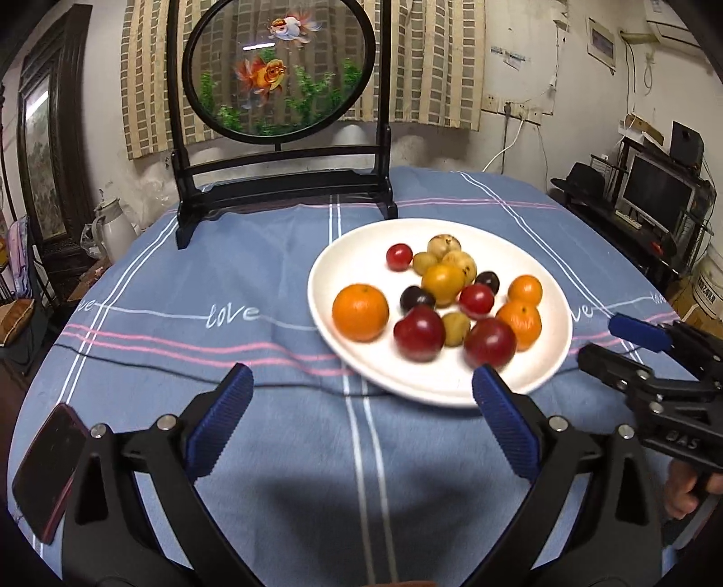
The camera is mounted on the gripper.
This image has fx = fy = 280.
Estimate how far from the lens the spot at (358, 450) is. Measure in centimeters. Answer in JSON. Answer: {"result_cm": 15.5}
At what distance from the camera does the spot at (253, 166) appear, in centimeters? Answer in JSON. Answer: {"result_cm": 97.8}
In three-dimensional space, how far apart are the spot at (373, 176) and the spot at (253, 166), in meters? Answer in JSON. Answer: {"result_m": 0.763}
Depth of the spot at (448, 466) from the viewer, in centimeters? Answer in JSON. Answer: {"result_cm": 14.7}
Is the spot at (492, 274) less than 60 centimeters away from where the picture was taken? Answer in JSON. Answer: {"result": true}
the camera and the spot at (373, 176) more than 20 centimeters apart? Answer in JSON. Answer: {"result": true}
